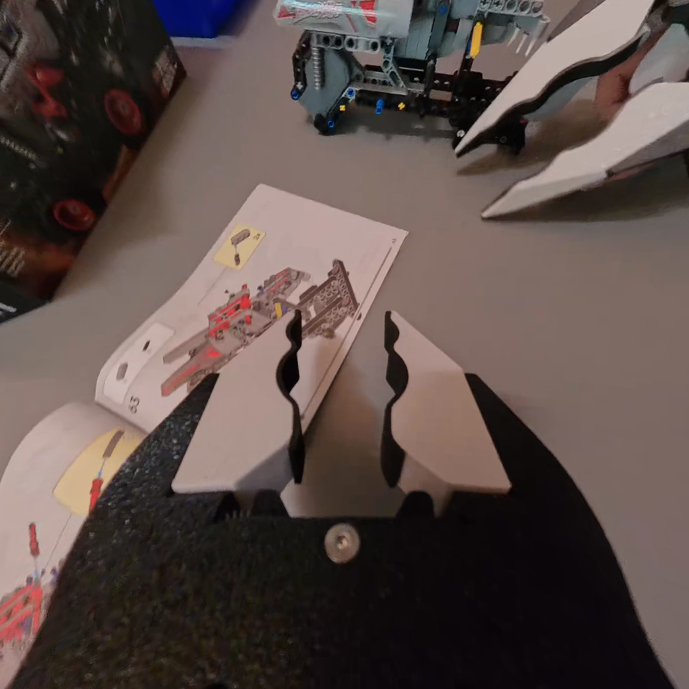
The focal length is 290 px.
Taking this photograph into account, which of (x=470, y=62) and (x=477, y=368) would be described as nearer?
(x=477, y=368)

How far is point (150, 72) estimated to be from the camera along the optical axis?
251 mm

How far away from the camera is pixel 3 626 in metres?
0.141

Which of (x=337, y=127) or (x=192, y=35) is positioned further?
(x=192, y=35)

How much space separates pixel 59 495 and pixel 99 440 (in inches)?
1.39

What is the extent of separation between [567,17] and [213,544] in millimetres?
276

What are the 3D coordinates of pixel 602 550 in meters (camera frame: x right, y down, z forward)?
(0.047, 0.037, 0.052)

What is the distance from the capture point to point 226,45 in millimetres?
304

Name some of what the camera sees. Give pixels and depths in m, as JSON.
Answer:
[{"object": "open instruction booklet", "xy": [298, 268], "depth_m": 0.203}, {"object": "model", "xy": [410, 67], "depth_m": 0.215}]

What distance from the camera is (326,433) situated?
6.46 inches

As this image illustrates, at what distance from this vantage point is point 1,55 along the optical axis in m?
0.162

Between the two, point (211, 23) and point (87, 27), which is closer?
point (87, 27)

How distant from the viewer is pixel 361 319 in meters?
0.187

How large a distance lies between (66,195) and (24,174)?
0.081ft

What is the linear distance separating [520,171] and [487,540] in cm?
26.1

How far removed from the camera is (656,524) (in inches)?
5.47

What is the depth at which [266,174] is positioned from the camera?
237 mm

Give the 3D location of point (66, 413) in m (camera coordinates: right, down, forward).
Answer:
(-0.151, 0.038, 0.157)
